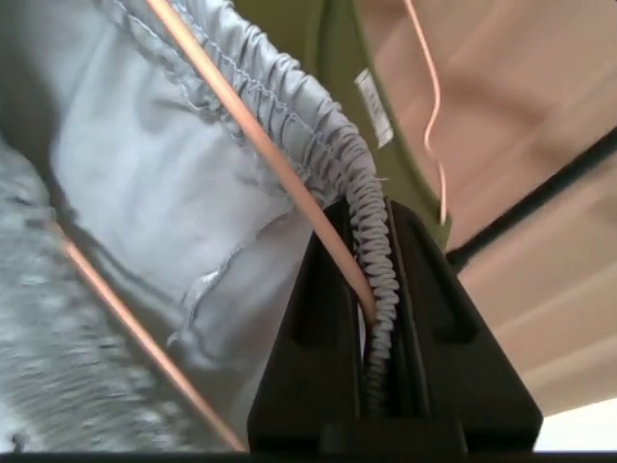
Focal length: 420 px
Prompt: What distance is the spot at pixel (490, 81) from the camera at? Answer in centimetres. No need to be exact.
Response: 54 centimetres.

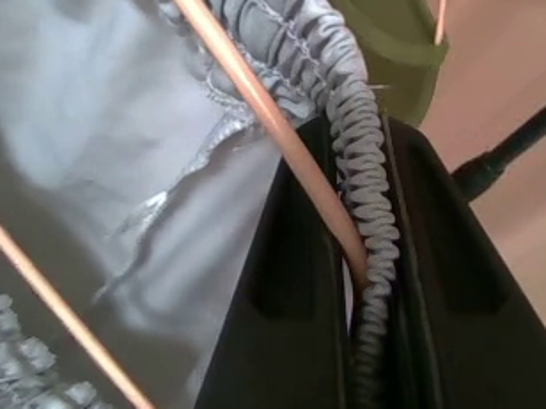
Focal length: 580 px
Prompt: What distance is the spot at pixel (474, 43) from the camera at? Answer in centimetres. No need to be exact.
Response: 65 centimetres.

